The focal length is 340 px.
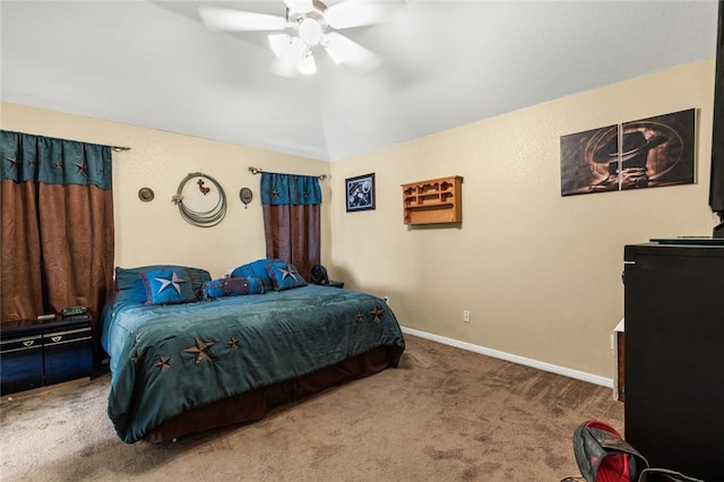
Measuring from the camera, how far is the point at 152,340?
200 cm

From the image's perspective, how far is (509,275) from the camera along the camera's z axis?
324 cm

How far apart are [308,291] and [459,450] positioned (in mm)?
2066

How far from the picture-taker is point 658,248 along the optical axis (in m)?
0.87

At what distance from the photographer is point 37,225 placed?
295 cm

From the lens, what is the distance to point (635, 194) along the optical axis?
253 centimetres

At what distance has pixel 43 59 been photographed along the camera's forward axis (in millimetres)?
2668

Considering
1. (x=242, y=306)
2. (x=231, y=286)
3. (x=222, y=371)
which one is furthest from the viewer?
(x=231, y=286)

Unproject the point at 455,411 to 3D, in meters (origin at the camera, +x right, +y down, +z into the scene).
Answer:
(0.64, 1.17, 2.33)

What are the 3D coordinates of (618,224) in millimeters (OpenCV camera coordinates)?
(1975, -126, 2605)

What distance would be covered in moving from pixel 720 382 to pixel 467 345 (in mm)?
2913

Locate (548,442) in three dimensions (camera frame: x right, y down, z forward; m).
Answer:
(1.08, 1.18, 1.97)

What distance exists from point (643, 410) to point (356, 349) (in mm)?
2098

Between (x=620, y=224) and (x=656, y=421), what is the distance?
2.18 m

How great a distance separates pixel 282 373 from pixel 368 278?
7.96 ft

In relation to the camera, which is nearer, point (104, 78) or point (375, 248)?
point (104, 78)

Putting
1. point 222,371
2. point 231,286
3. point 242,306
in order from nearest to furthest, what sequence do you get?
point 222,371 → point 242,306 → point 231,286

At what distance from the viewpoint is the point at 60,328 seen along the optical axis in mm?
2715

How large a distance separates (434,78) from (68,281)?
3819 millimetres

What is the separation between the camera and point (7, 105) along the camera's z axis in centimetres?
286

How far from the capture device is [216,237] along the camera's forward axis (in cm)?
406

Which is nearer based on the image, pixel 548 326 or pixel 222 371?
pixel 222 371

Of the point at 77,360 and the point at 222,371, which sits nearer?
the point at 222,371
